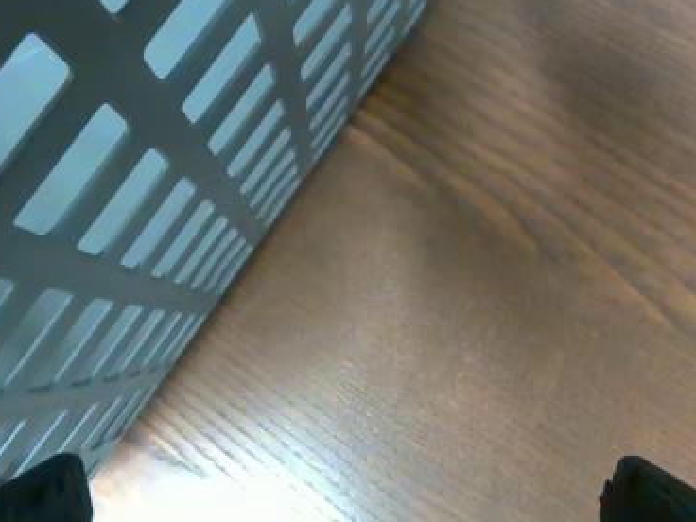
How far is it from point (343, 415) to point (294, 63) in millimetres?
179

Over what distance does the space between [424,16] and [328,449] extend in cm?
23.3

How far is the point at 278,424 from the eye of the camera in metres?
0.30

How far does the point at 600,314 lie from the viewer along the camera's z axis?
30.1cm

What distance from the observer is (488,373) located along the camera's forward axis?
11.79 inches

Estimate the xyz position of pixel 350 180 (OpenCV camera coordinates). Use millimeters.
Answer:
(1, -42, 321)

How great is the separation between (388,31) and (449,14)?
0.283ft

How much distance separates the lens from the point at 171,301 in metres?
0.22

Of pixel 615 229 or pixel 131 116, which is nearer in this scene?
pixel 131 116

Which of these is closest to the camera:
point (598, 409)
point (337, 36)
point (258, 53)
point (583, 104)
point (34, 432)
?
point (258, 53)

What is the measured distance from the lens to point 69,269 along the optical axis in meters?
0.14

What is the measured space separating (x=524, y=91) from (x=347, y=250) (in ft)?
0.41

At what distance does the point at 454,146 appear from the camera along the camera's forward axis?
1.053 ft

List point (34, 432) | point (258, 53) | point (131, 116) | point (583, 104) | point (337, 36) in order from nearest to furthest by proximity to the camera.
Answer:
1. point (131, 116)
2. point (258, 53)
3. point (34, 432)
4. point (337, 36)
5. point (583, 104)

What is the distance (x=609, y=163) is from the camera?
0.32 meters

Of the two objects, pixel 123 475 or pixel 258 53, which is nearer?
pixel 258 53

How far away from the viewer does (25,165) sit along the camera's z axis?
3.93 inches

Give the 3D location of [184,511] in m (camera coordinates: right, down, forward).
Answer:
(-0.080, 0.123, 0.296)

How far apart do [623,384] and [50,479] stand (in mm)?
274

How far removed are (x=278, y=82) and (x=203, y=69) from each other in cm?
5.0

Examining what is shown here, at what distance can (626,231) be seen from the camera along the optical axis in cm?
30.8

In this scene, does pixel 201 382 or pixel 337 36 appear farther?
pixel 201 382

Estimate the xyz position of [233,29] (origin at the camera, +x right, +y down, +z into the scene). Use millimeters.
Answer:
(-25, -51, 136)
